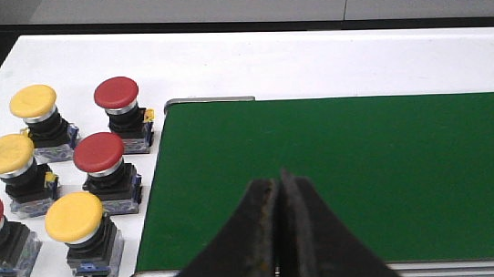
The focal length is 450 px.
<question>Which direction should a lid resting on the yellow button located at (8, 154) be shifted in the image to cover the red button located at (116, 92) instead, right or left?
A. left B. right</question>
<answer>B. right</answer>
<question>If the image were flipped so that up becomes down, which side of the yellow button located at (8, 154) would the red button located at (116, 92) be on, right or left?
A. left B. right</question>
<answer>B. right</answer>
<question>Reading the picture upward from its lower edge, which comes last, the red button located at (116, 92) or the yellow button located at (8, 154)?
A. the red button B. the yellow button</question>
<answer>A. the red button</answer>
